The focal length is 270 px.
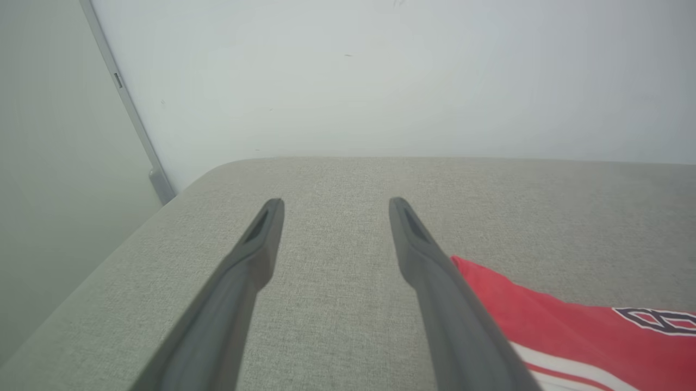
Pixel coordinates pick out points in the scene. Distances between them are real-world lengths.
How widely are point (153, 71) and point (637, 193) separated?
1.018m

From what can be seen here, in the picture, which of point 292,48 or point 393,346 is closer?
point 393,346

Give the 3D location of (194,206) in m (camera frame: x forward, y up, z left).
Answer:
(0.407, -0.028, 0.235)

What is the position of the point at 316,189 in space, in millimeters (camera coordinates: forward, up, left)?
(406, -2, 47)

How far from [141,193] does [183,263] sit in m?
0.656

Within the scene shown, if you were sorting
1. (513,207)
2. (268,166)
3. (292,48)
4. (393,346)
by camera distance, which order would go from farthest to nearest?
(292,48) > (268,166) > (513,207) > (393,346)

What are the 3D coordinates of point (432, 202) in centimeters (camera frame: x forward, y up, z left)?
(35.6, -1.9, -11.3)

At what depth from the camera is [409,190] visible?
0.386 m

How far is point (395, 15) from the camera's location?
537mm

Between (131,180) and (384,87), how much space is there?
75.4 centimetres

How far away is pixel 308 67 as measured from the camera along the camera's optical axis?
0.619 meters

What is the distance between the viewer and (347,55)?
0.592 metres

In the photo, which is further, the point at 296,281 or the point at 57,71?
the point at 57,71

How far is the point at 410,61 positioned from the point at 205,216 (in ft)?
1.665

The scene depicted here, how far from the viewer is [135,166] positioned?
0.761m

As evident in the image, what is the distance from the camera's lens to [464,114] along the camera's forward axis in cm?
62.0

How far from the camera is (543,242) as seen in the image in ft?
0.922

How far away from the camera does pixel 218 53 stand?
631 mm

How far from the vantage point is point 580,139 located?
0.609 meters

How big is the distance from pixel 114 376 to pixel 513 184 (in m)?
0.494

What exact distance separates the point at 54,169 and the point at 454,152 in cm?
92.7

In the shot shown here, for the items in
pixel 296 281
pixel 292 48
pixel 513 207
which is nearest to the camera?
pixel 296 281

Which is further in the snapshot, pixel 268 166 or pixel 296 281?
pixel 268 166
